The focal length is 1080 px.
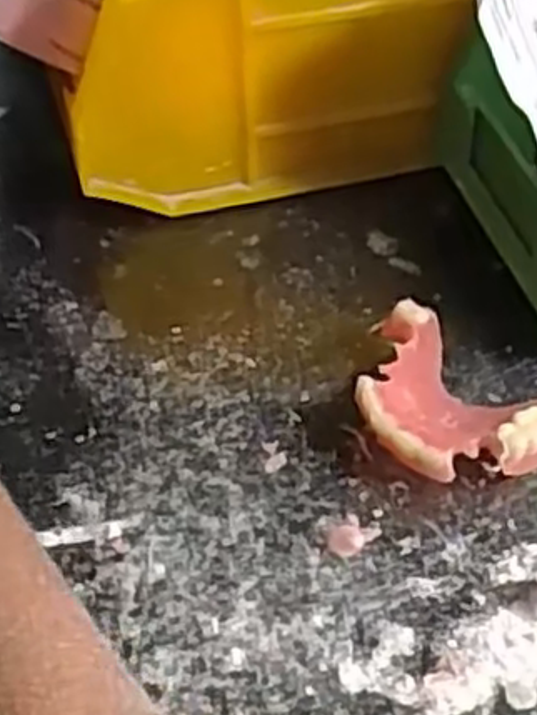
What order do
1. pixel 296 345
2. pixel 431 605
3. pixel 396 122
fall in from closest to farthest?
pixel 431 605, pixel 296 345, pixel 396 122

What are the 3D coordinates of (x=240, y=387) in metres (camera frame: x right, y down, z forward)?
(-0.008, 0.009, 0.316)

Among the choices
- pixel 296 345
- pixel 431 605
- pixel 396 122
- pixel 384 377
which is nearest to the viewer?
pixel 431 605

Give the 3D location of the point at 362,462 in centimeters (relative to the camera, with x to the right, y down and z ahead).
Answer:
(2.6, 2.9, 29.4)

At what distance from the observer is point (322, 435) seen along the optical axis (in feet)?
0.984

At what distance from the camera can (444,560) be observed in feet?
0.892

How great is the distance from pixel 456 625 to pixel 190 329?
0.125 metres

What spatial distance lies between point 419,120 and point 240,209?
0.067 m

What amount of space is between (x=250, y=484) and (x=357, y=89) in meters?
0.141

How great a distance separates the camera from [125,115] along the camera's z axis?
34.4cm

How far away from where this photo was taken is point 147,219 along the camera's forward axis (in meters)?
0.366

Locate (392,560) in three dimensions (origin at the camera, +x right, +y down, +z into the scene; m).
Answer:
(0.032, 0.052, 0.272)

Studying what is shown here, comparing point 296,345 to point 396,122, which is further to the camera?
point 396,122

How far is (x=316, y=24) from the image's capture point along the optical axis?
335 mm

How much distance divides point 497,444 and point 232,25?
0.483 ft

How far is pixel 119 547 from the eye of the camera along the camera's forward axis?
0.278 metres

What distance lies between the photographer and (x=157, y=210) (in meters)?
0.367

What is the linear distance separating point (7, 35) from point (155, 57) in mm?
47

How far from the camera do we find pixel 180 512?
28.6 cm

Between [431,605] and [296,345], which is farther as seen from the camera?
[296,345]

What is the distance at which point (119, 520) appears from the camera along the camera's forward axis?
0.285 m

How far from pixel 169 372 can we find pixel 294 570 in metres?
0.077
